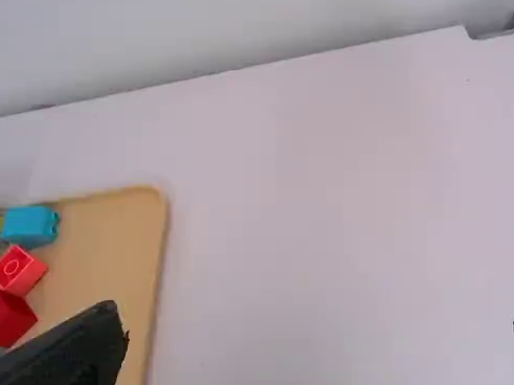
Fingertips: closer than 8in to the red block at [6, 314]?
No
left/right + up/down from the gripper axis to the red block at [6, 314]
Left: 9.9in, down: 6.8in
